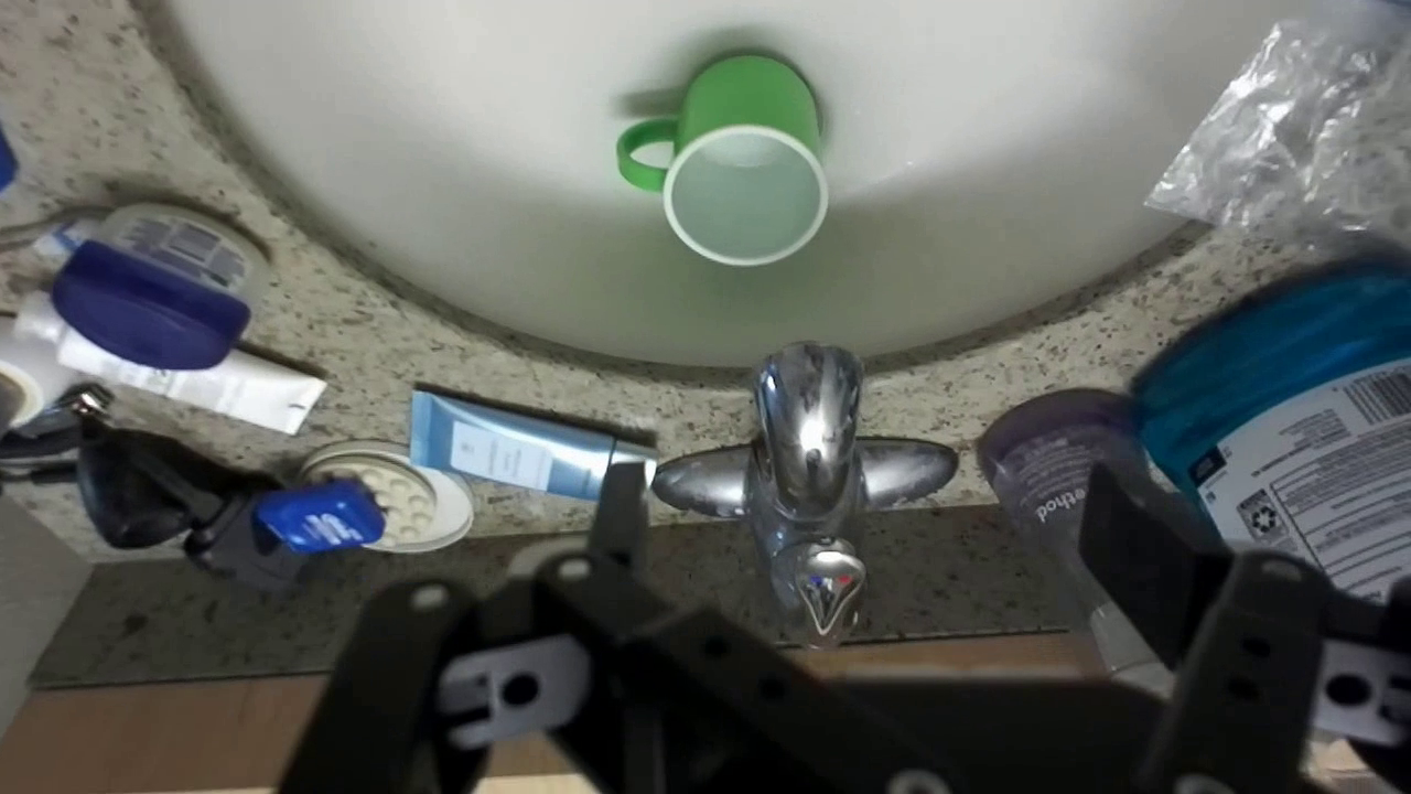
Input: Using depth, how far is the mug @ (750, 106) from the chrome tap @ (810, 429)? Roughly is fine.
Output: Just about 159 millimetres.
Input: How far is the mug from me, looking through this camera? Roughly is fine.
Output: Roughly 364 millimetres from the viewpoint.
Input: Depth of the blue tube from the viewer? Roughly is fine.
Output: Its depth is about 387 millimetres.
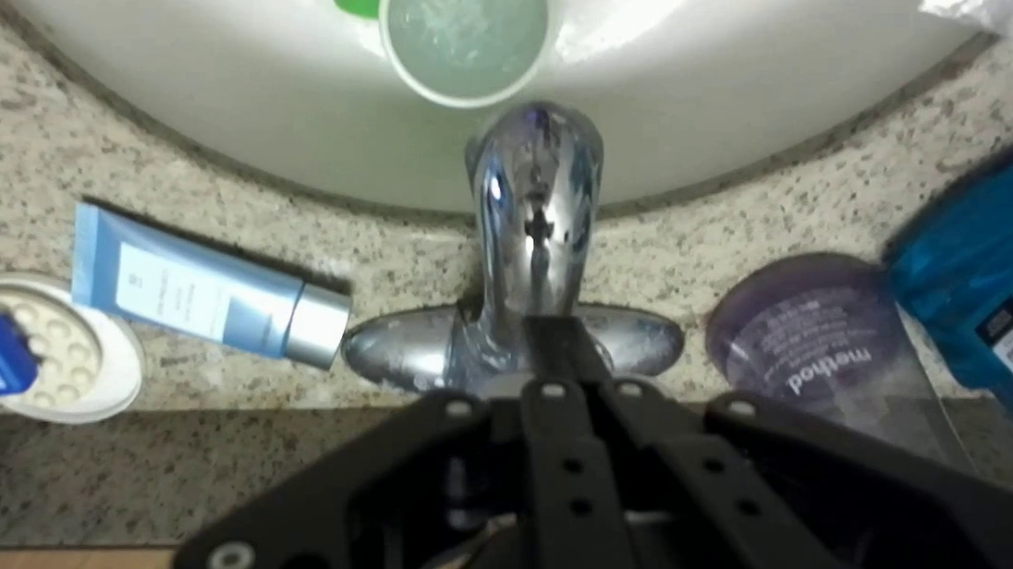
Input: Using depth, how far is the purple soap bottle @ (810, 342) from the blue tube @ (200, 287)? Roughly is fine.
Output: Just about 249 millimetres.
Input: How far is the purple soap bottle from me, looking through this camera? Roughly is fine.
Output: Roughly 268 millimetres from the viewpoint.
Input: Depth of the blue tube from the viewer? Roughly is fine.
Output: Its depth is about 286 millimetres.
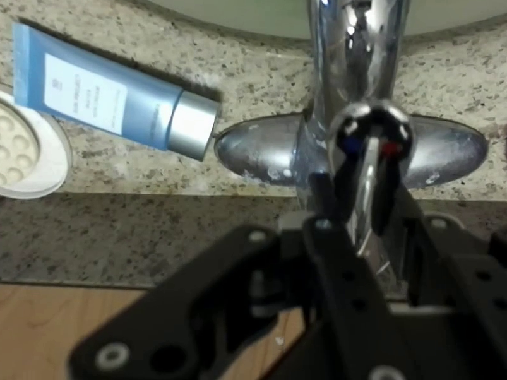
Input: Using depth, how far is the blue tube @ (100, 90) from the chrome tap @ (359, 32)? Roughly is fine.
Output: Just about 155 millimetres.
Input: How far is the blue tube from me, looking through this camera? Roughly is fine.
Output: Roughly 254 millimetres from the viewpoint.
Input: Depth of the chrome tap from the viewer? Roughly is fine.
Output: Its depth is about 162 millimetres.
